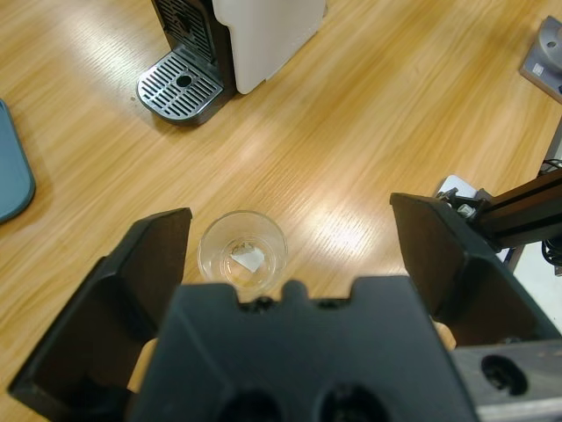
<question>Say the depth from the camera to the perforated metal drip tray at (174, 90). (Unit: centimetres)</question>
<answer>The depth is 30.5 cm.</answer>
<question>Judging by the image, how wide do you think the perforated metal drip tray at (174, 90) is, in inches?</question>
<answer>Roughly 3.3 in.</answer>
